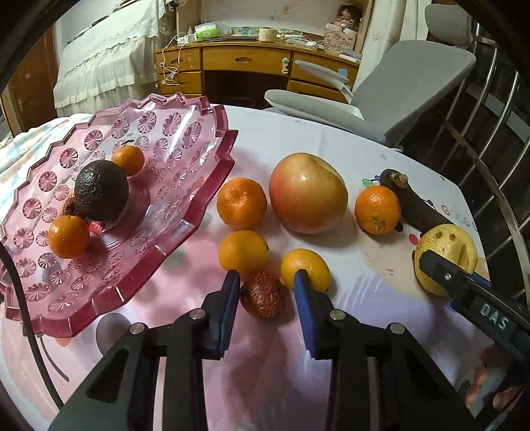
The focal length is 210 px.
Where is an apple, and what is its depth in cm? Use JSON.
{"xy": [308, 193], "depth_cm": 13.2}
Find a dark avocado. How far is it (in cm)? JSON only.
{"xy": [102, 186], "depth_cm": 12.7}
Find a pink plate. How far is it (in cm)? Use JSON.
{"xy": [185, 140], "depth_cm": 18.0}
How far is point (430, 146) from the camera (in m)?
0.518
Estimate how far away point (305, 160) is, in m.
0.141
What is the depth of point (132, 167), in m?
0.173
